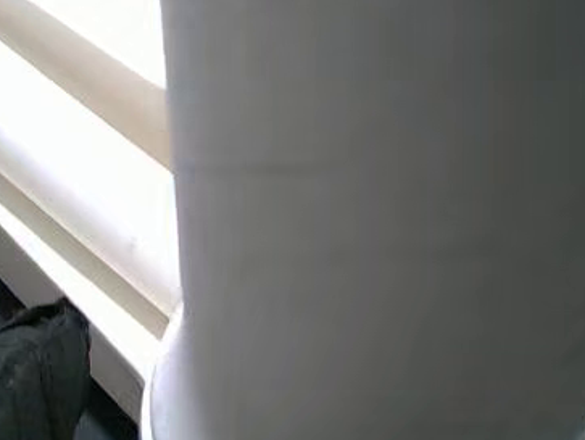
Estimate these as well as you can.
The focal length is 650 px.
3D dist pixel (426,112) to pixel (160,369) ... 4.9 centimetres.
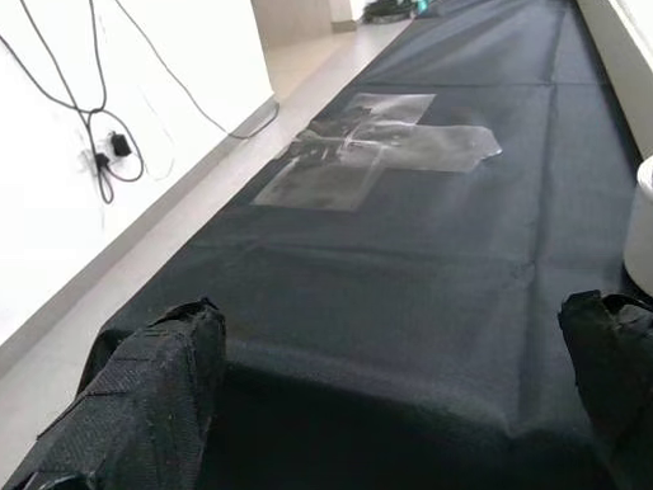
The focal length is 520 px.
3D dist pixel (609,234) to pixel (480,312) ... 7.3 centimetres.
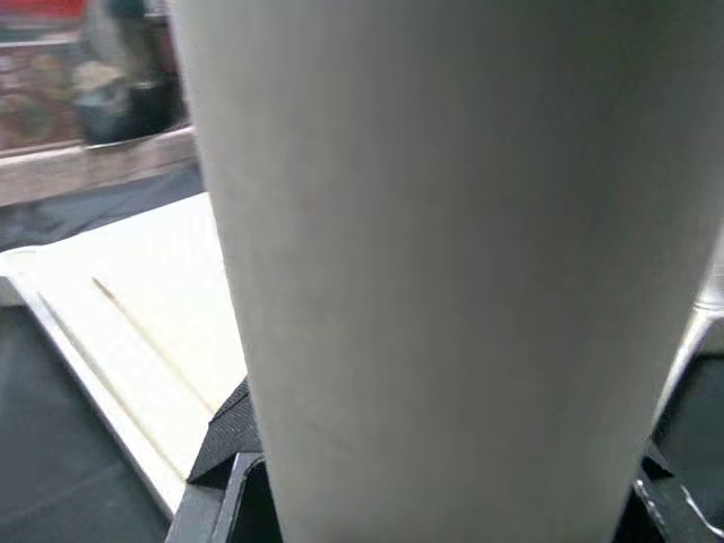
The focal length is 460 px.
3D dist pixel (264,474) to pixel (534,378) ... 4.1 centimetres.
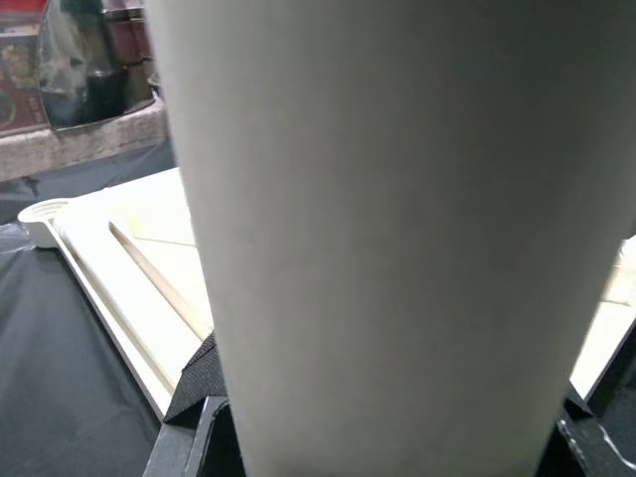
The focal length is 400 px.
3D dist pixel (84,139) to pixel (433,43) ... 104.2 centimetres.
